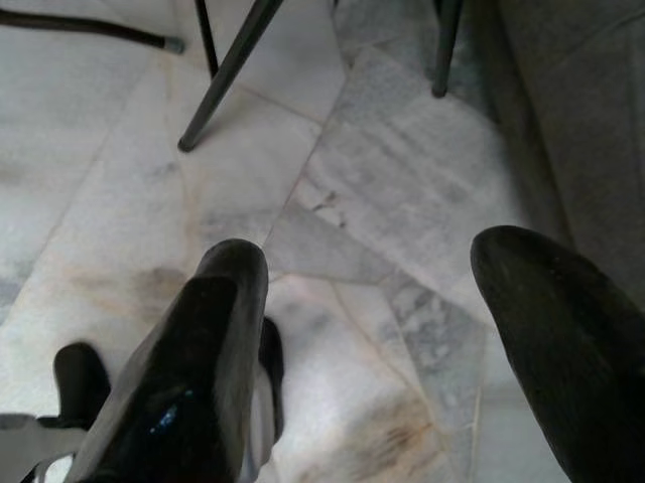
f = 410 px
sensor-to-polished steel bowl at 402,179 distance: Not in the image
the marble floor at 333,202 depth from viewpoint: 64.3 centimeters
